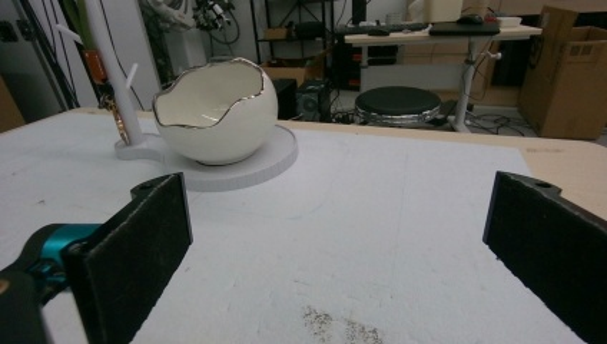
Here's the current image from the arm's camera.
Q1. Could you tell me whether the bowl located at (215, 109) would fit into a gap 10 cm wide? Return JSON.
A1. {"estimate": false}

